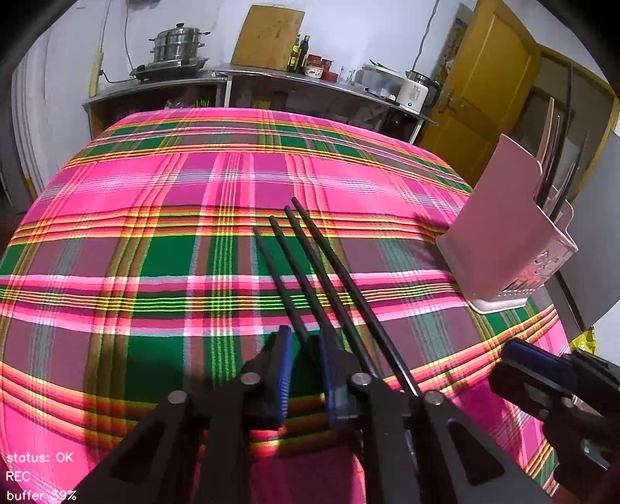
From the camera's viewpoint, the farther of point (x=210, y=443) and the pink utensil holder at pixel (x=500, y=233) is the pink utensil holder at pixel (x=500, y=233).
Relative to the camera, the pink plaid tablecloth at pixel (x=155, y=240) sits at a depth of 14.5 cm.
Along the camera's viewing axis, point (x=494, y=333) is 16.8 cm out.
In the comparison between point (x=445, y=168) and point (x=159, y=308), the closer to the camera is point (x=159, y=308).
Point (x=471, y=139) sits 119.9 cm from the camera.
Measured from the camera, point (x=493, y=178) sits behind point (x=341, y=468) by 6.3 cm.
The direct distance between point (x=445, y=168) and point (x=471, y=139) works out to 132.3 cm.
